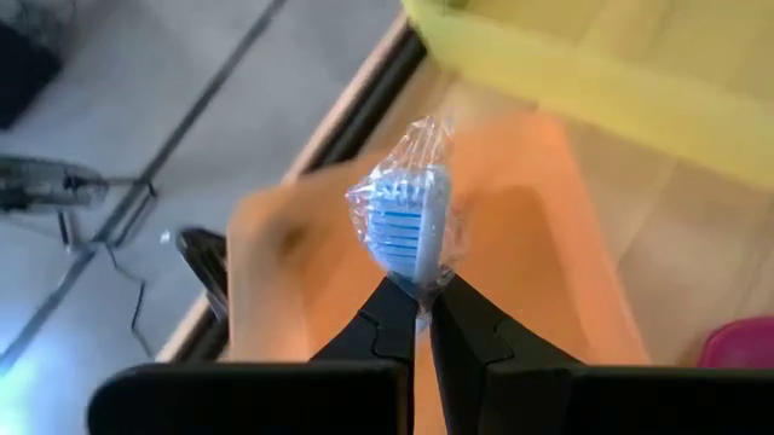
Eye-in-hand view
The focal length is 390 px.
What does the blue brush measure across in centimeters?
roughly 1.9 cm
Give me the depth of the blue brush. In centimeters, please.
roughly 9.0 cm
